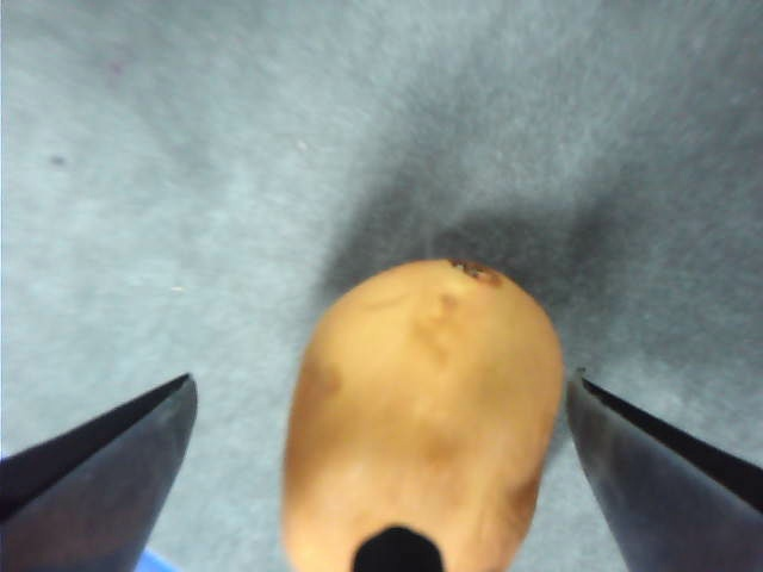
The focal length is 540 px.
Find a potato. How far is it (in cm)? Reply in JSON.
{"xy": [427, 393], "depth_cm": 10.3}
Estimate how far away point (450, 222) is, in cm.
15.3
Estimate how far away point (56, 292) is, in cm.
18.6
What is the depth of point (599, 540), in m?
0.160
